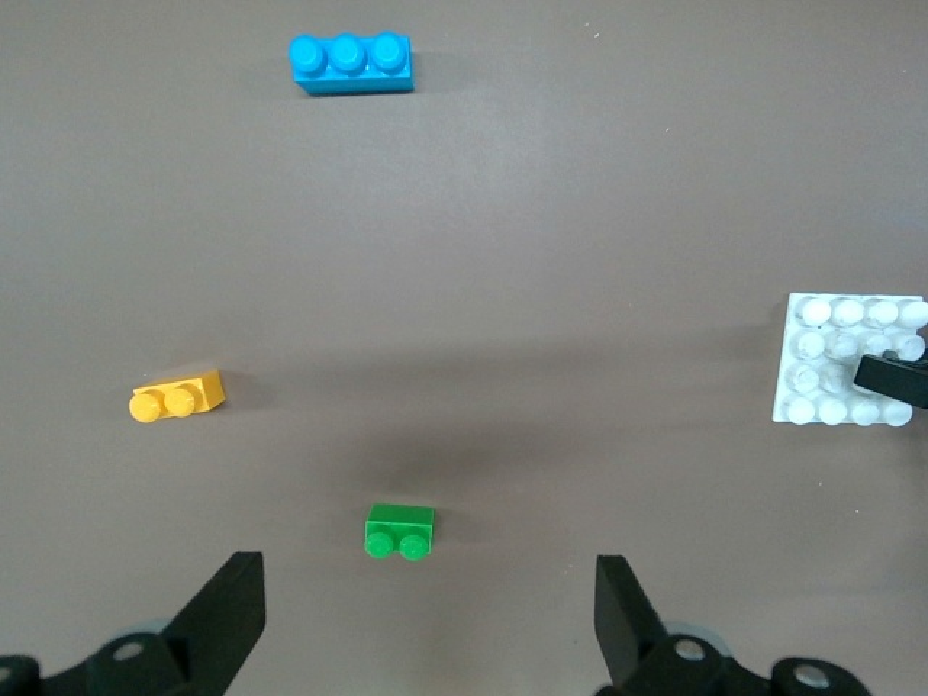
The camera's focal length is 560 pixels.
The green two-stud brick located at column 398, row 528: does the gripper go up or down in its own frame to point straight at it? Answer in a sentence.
For pointing at the green two-stud brick located at column 398, row 528, the required vertical shift in gripper coordinates is down.

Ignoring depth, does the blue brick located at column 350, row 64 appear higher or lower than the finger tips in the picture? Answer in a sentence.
In the picture, the blue brick located at column 350, row 64 appears higher than the finger tips.

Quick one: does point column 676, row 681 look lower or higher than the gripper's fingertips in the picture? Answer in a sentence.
Point column 676, row 681 is lower in the picture.

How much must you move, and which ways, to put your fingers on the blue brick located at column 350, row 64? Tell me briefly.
Roughly 83 mm left, 264 mm up and 296 mm forward.

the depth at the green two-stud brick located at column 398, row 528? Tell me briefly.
Maybe 528 mm.

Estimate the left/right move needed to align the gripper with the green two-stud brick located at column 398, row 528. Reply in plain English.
For the green two-stud brick located at column 398, row 528: 57 mm left.

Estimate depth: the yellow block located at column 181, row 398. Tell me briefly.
About 485 mm.

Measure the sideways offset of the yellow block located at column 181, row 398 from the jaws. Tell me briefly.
Approximately 239 mm left.

